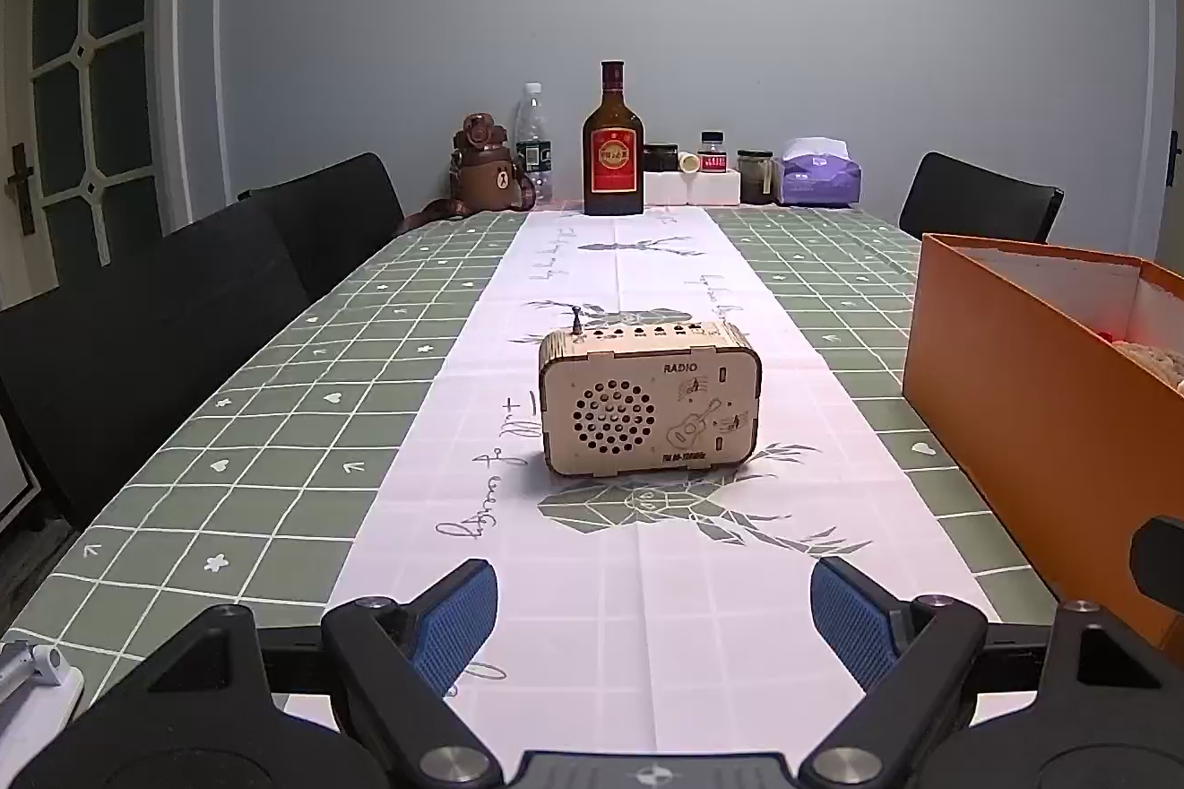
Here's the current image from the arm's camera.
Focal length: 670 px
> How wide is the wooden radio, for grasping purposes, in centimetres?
8.0
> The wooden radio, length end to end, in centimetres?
11.4
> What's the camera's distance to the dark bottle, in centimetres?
99.6
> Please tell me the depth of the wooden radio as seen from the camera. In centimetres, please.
34.3
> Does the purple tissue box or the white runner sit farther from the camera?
purple tissue box
